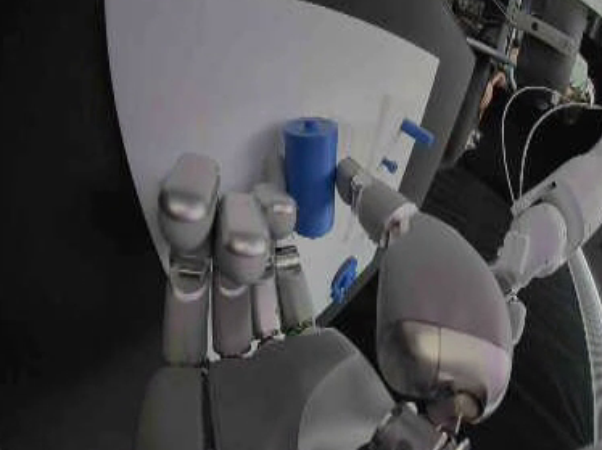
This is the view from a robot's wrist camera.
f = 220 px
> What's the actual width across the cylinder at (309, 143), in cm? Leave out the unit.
3.1
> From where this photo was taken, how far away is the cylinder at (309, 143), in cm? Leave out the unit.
12.3
